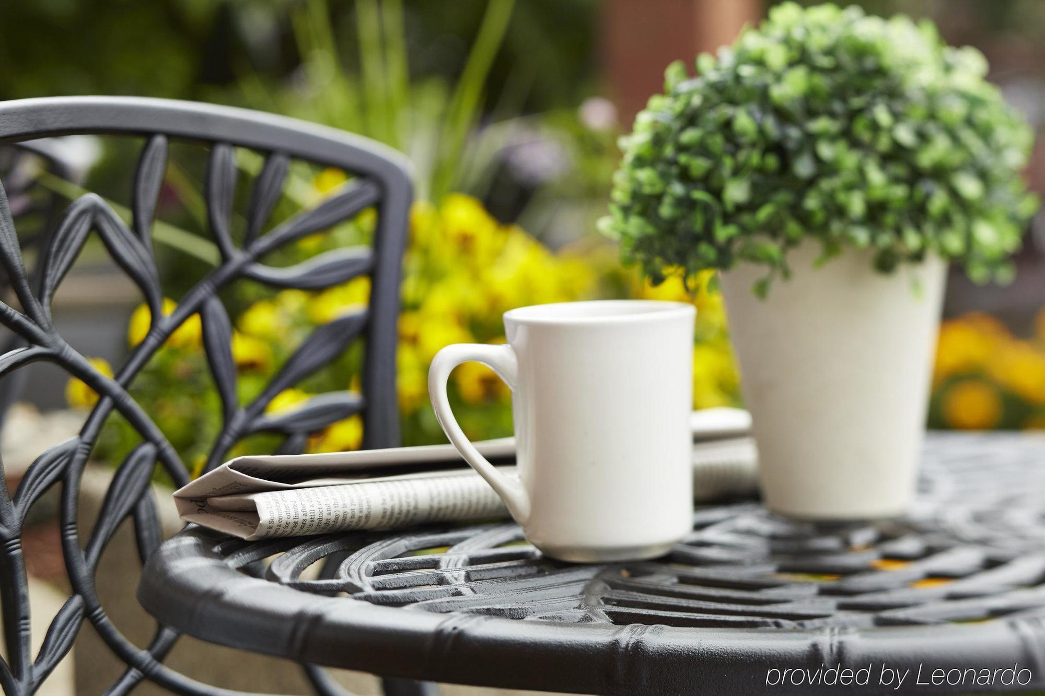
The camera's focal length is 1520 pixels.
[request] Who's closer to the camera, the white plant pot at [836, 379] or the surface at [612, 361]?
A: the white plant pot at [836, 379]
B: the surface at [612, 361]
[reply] B
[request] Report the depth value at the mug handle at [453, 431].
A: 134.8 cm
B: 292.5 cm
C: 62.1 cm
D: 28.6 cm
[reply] C
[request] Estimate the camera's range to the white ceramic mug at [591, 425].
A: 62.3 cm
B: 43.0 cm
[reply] A
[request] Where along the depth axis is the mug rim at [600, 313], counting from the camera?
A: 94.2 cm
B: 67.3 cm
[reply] B
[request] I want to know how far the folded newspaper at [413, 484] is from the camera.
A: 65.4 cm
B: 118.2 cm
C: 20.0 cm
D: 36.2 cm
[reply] A
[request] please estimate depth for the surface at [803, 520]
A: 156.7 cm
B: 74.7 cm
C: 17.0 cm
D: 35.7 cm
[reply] B
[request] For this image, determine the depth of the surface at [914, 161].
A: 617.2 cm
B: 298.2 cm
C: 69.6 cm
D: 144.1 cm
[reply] C
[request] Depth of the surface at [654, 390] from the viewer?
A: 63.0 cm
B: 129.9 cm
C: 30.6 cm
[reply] A
